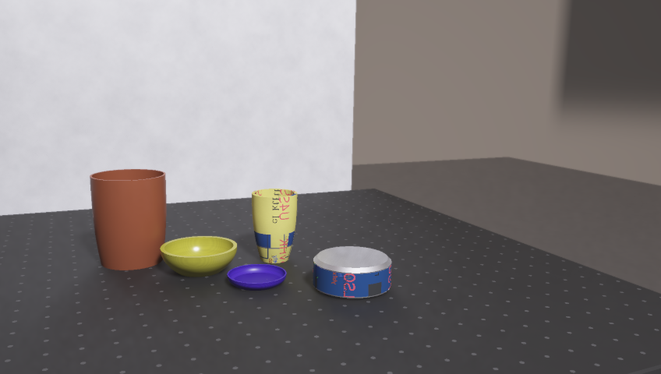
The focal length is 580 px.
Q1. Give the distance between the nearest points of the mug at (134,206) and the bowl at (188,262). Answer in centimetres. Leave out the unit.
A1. 1.0

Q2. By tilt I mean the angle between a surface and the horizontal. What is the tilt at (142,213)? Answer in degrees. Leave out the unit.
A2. 88

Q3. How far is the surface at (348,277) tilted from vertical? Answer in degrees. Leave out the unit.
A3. 0

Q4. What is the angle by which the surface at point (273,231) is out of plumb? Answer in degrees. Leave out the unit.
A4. 6

